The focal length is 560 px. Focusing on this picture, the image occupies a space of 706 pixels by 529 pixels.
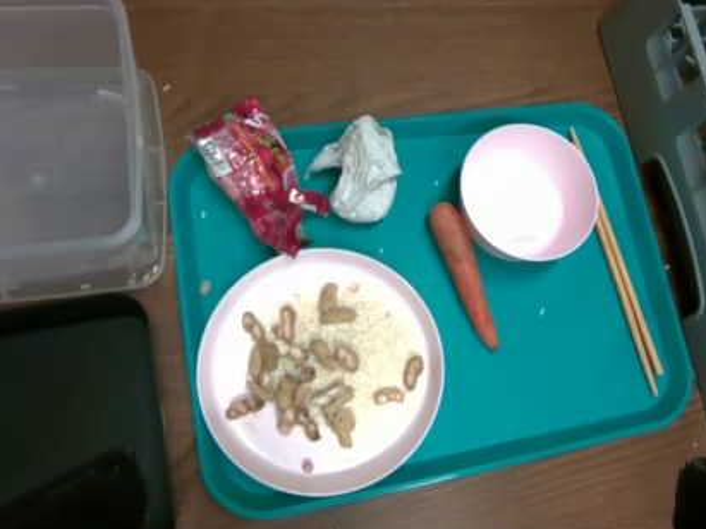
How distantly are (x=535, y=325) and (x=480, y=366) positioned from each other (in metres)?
0.062

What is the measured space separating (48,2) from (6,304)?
0.218m

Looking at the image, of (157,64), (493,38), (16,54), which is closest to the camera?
(16,54)

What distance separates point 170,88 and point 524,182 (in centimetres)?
31.7

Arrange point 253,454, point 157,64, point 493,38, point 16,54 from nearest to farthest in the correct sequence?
1. point 253,454
2. point 16,54
3. point 157,64
4. point 493,38

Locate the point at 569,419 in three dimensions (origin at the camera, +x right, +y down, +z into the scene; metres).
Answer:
(0.183, 0.131, 0.451)

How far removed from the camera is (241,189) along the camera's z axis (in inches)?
17.68

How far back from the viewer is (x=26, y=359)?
43.4 cm

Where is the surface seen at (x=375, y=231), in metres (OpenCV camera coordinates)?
(0.020, -0.028, 0.478)

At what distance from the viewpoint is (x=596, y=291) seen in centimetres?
48.0

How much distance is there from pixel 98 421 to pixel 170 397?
0.052 metres

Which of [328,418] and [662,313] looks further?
[662,313]

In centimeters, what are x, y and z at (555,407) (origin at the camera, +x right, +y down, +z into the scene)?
(17.1, 12.1, 45.2)

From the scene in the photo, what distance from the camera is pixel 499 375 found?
0.455 metres

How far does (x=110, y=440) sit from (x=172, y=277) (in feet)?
0.422

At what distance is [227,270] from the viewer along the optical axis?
0.460 meters

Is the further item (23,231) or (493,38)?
(493,38)

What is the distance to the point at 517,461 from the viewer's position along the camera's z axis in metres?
0.430

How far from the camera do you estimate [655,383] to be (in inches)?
18.10

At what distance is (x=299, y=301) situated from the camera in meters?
0.451

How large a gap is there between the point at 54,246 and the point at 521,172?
14.11 inches

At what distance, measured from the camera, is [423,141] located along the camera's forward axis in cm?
50.3
